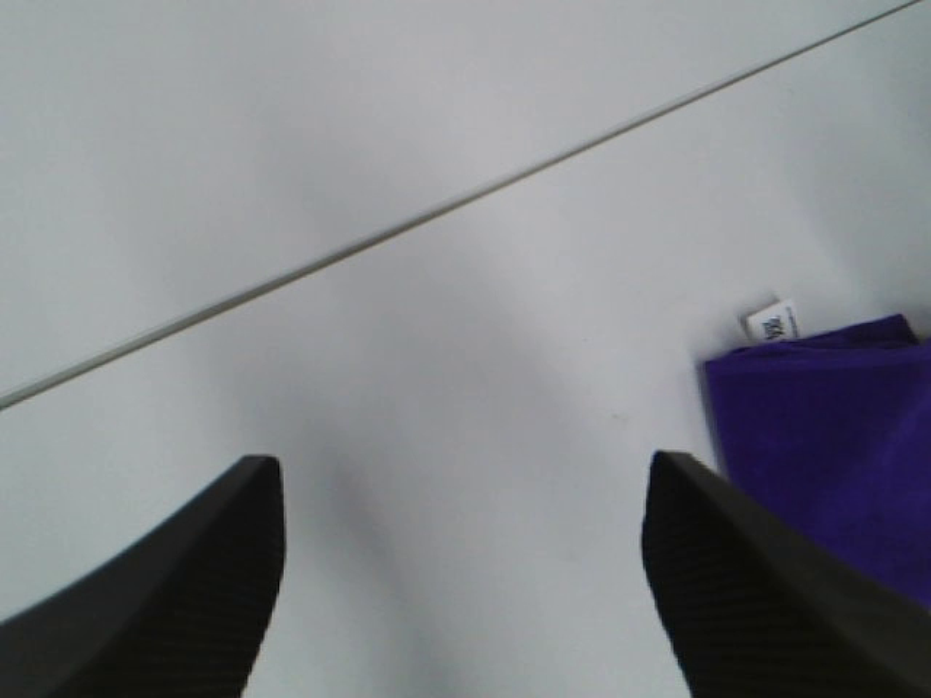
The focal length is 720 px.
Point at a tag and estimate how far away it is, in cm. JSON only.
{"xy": [770, 322], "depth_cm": 36.3}
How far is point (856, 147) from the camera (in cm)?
39.9
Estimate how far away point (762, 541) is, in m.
0.088
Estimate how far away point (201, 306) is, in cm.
34.8
